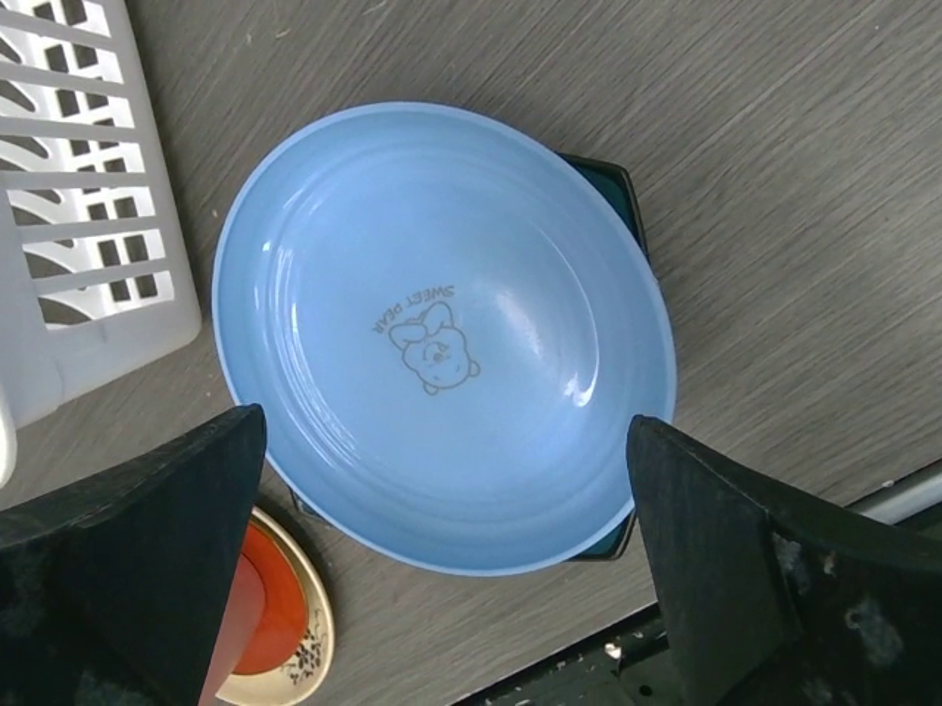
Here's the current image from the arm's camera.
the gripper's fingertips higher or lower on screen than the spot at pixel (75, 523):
Higher.
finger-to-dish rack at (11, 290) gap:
17.1 cm.
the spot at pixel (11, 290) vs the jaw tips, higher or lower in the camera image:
Higher.
